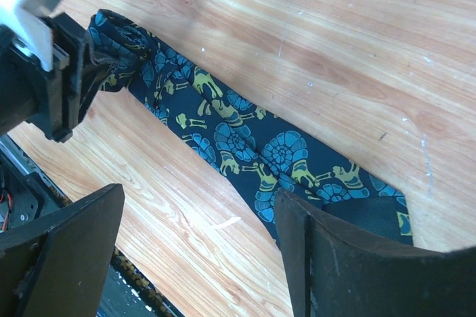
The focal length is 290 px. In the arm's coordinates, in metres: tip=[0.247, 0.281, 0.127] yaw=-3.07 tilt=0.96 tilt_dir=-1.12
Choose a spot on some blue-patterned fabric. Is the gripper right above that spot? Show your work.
Blue-patterned fabric: pixel (269, 158)
Spot straight below the gripper: (260, 177)
Offset right in the image: about 0.007 m
Offset up in the image: about 0.016 m
Image right, in the arm's axes = (cos(yaw), sin(yaw)) = (cos(-3.07), sin(-3.07)) = (-0.997, -0.072)
Image up, in the arm's axes = (-sin(yaw), cos(yaw)) = (0.072, -0.997)
Move = offset right * image right + offset up * image up = 0.007 * (-0.997, -0.072) + 0.016 * (0.072, -0.997) = (-0.006, -0.016) m
Goal = tip + move = (0.247, 0.281) + (-0.006, -0.016) = (0.241, 0.265) m
Distance to move = sqrt((-0.006)^2 + (-0.016)^2) = 0.017 m
Lined up (within 0.02 m)? 0.017 < 0.02, so yes
